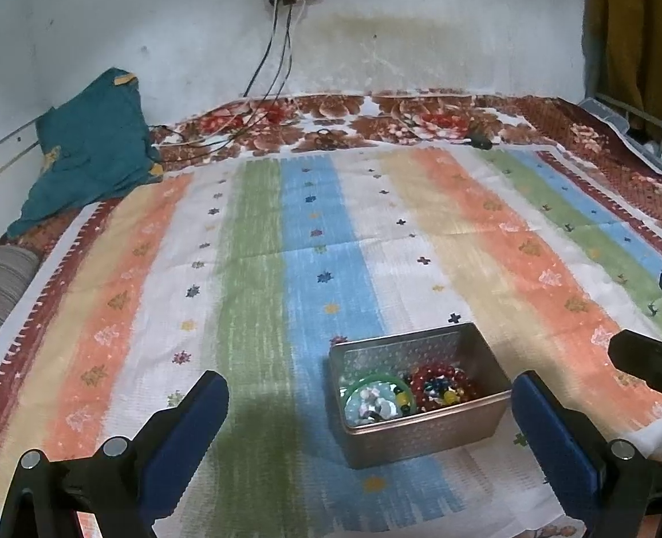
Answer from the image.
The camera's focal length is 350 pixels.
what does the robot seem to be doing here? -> it looks like the gripper is reaching toward the metal box on the striped cloth, maybe to pick it up or take something out of it.
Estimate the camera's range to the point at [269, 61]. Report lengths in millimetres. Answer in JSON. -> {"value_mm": 973}
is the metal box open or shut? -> it's open at the top, so you can see what's inside.
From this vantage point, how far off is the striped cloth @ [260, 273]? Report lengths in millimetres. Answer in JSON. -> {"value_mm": 493}
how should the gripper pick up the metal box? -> grip it gently by opposite sides and keep it level so the small bits inside don't spill.
